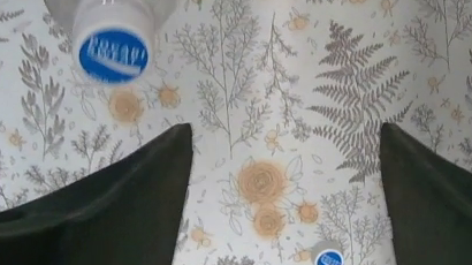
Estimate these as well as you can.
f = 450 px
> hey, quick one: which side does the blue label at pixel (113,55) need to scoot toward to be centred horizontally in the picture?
Right.
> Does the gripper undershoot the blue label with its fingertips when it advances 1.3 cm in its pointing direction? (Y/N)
Y.
